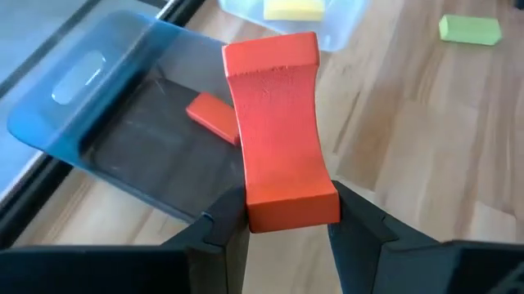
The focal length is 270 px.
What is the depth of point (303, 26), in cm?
33.2
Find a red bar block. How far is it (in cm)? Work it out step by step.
Pixel: (272, 64)
Endpoints: (268, 37), (295, 227)
Size in the image = √((295 − 268)² + (227 − 37)²) = 192 px
Physical size ≈ 6.3 cm
Depth = focal length × physical size / size in the image = 270 × 6.3 / 192 = 8.9 cm
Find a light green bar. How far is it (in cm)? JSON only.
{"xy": [463, 28], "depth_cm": 31.3}
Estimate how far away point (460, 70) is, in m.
0.303
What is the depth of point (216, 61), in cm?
24.7
